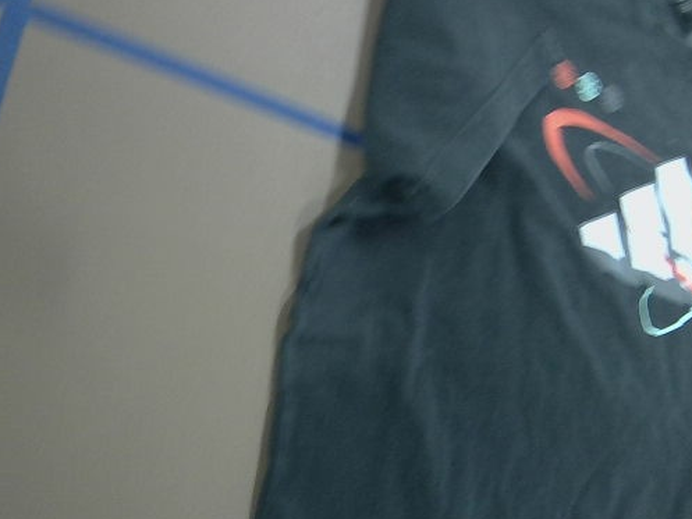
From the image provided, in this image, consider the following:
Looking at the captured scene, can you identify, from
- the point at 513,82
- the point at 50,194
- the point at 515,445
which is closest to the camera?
the point at 50,194

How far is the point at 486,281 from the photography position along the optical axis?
1.188 feet

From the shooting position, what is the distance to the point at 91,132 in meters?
0.27

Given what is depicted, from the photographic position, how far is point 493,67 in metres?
0.37

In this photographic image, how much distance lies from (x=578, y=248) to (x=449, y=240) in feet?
0.32

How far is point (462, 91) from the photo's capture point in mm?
358

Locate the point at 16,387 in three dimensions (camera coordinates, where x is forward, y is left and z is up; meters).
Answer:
(0.243, 0.126, -0.049)

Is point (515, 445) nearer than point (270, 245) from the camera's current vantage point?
No

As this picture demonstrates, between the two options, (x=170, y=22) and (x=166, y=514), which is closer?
(x=166, y=514)

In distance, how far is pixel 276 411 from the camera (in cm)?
29.6

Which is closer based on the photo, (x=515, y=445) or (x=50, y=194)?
(x=50, y=194)

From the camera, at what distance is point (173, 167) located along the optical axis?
0.950 ft

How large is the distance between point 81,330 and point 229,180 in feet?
0.31

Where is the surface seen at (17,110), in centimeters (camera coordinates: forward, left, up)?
(26.1, 13.2, 6.0)

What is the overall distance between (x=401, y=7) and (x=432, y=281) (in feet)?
0.48

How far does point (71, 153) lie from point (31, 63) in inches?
1.56

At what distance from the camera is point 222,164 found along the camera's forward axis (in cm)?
30.1

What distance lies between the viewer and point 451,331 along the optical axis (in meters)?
0.35

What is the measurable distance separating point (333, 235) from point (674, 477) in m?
0.28

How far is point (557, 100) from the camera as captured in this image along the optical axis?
1.349 feet

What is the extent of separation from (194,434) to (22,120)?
0.484ft

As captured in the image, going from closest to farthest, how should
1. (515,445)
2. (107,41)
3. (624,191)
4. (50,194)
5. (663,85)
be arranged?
(50,194) → (107,41) → (515,445) → (624,191) → (663,85)

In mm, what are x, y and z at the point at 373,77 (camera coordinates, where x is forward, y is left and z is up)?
(338, -14, 94)
